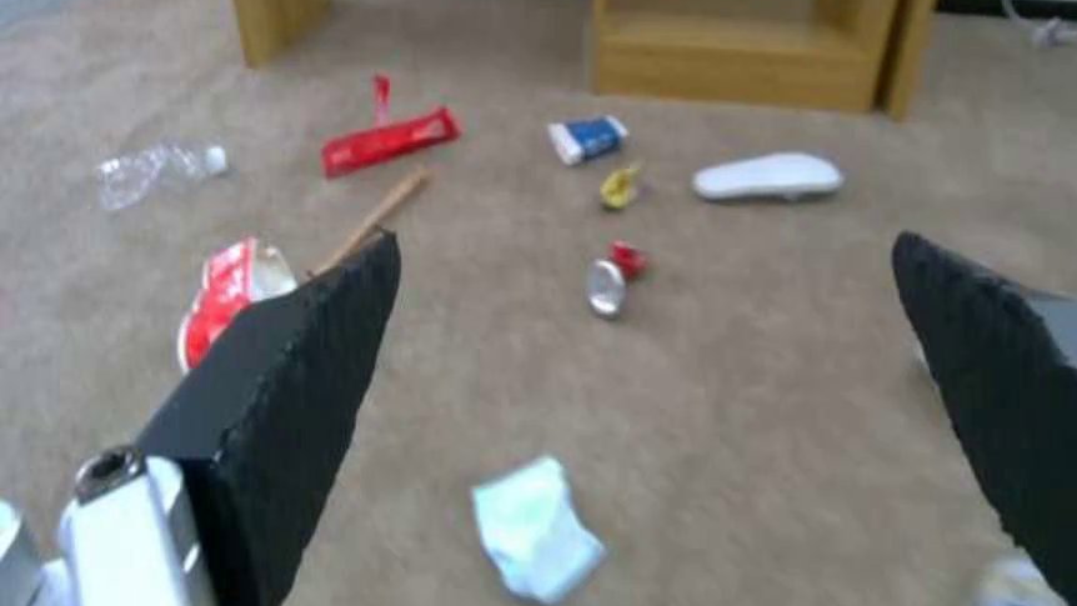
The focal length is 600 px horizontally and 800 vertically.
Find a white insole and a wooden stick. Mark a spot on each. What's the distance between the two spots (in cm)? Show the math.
White insole: pixel (789, 175), depth ~ 96.3 cm
Wooden stick: pixel (419, 179), depth ~ 93.6 cm
Gap in the image plane ~ 58.7 cm
Depth gap = 96.3 - 93.6 = 2.7 cm
Distance = sqrt(gap in the image plane**2 + depth gap**2) = sqrt(58.7**2 + 2.7**2) = 58.8 cm
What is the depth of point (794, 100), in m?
1.209
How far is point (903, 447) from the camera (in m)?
0.647
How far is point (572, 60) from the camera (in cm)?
132.6
